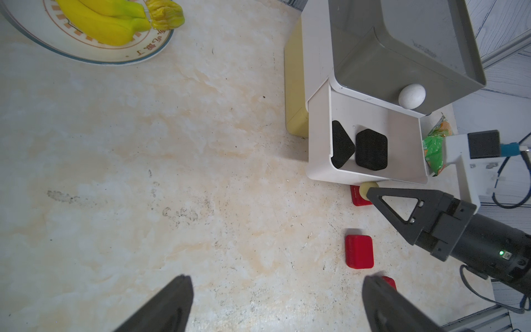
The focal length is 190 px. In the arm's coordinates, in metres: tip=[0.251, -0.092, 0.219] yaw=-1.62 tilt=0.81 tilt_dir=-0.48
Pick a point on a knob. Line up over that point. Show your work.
Knob: pixel (367, 188)
Spot straight below the gripper: (216, 245)
Offset right in the picture ~ 0.194 m
Offset up in the picture ~ 0.077 m
Picture right, in the arm's axes = (cos(yaw), sin(yaw)) = (cos(-1.62), sin(-1.62)) = (-0.049, -0.999)
Picture up, in the arm's axes = (-sin(yaw), cos(yaw)) = (0.999, -0.049)
Move = offset right * picture right + offset up * picture up = 0.194 * (-0.049, -0.999) + 0.077 * (0.999, -0.049) = (0.067, -0.198) m
Target = tip + move = (0.251, -0.092) + (0.067, -0.198) = (0.318, -0.290) m
Distance to move = sqrt(0.067**2 + (-0.198)**2) = 0.209 m
Lined up before moving (within 0.02 m)? 0.209 >= 0.02, so no
